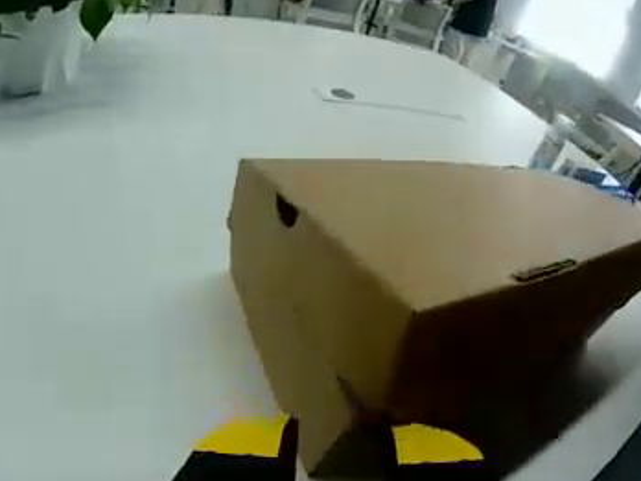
depth of the spot at (621, 363)	28.2 centimeters
the spot at (50, 233) distance to camera	24.9 centimeters
distance the spot at (43, 445) to the spot at (621, 363)	46.1 centimeters
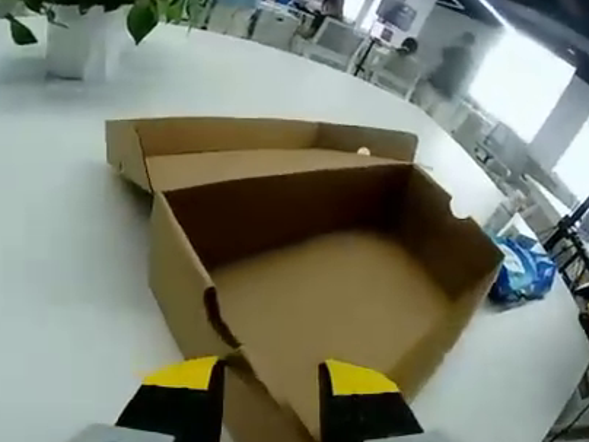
depth of the spot at (194, 283)	12.6 centimeters
the spot at (143, 368) distance to camera	16.0 centimeters
distance the spot at (340, 153) to the spot at (257, 95)	26.3 centimeters
